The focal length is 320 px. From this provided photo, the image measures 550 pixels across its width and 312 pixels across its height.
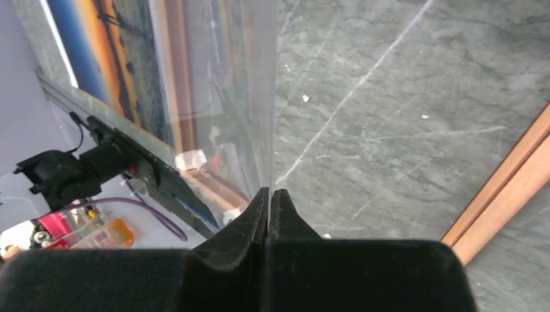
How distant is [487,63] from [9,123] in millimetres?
866

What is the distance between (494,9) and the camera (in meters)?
0.163

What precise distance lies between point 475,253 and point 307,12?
0.733ft

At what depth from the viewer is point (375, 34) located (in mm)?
209

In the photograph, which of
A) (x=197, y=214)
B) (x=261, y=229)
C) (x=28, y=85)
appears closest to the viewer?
(x=261, y=229)

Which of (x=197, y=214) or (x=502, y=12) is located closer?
(x=502, y=12)

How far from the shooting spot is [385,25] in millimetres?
202

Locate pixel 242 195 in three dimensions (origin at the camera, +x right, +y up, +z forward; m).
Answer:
(-0.041, -0.051, 0.410)

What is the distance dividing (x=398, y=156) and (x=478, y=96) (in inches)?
2.82

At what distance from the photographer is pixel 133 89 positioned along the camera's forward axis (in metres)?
0.451

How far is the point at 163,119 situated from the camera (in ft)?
1.435

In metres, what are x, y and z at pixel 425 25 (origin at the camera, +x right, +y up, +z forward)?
(0.091, 0.078, 0.187)

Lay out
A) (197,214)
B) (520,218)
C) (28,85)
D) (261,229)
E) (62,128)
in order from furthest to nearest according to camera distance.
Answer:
(62,128), (28,85), (197,214), (520,218), (261,229)

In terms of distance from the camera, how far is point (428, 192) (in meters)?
0.243

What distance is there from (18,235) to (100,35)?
122.9cm

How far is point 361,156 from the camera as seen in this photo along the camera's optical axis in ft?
0.875

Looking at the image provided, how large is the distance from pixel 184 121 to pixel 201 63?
0.320 ft

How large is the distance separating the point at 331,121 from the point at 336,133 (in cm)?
1.2

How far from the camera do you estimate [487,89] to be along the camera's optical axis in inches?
7.22

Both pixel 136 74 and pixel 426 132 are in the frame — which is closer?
pixel 426 132

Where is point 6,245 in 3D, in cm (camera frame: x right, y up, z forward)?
(-98.1, -32.7, 119.7)

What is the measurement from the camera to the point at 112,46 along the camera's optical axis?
42.8 centimetres

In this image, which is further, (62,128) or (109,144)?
(62,128)
